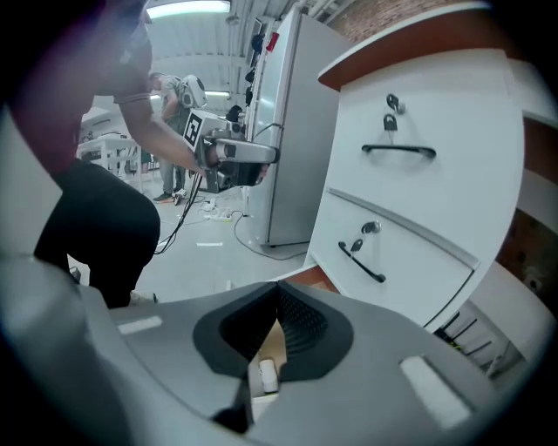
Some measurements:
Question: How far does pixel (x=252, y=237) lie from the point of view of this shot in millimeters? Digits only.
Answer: 926

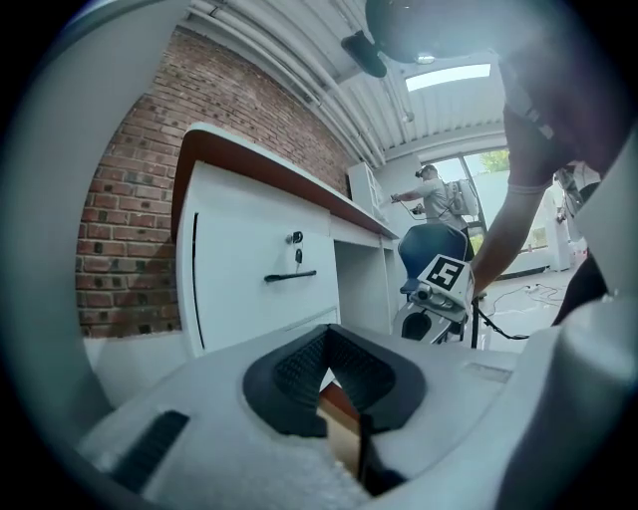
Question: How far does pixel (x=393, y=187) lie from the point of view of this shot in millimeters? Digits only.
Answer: 2806

